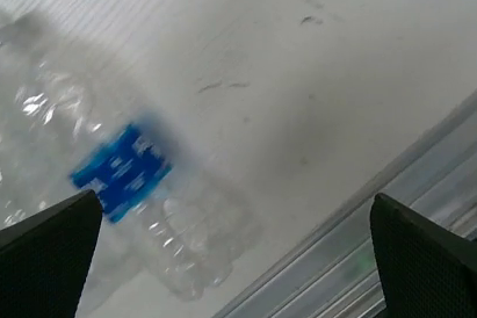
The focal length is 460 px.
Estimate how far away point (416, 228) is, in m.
0.11
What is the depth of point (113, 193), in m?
0.29
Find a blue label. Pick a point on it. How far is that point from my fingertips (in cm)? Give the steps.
Where the fingertips would meet: at (234, 200), depth ~ 14.9 cm
Blue label: at (125, 168), depth ~ 28.6 cm
Ahead = object depth - fingertip depth = 28.6 - 14.9 = 13.7 cm
Right of the fingertips ~ -7.4 cm
Down from the fingertips ~ -0.5 cm
Distance = sqrt(ahead**2 + right**2 + down**2) = sqrt(13.7**2 + (-7.4)**2 + (-0.5)**2) = 15.6 cm
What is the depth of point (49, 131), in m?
0.33
